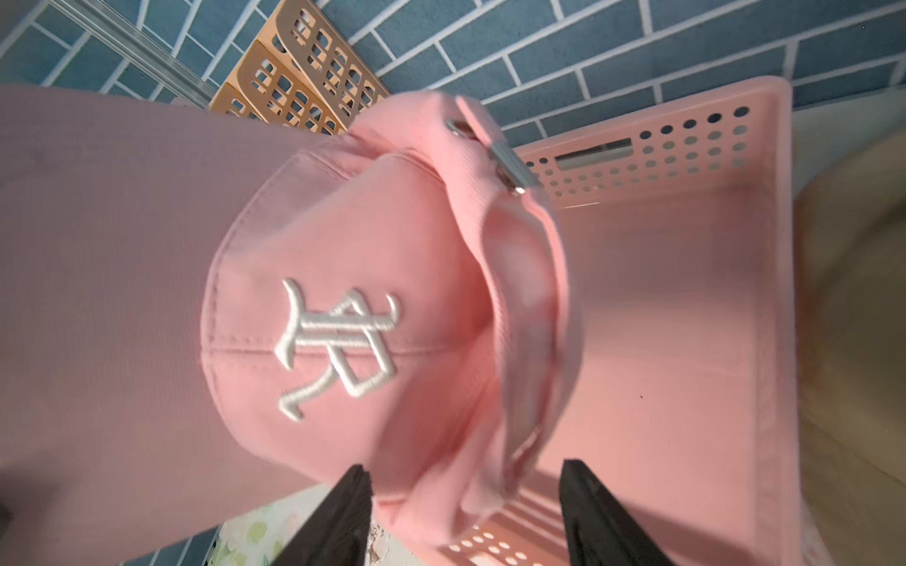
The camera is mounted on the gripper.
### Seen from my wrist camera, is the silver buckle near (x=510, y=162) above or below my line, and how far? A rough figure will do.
Nudge it 8 cm up.

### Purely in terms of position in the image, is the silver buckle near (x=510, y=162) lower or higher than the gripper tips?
The silver buckle near (x=510, y=162) is higher in the image.

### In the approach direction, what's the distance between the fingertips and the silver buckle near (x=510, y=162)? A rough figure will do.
Roughly 5 cm.

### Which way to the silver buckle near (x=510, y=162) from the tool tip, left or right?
It's right for the silver buckle near (x=510, y=162).

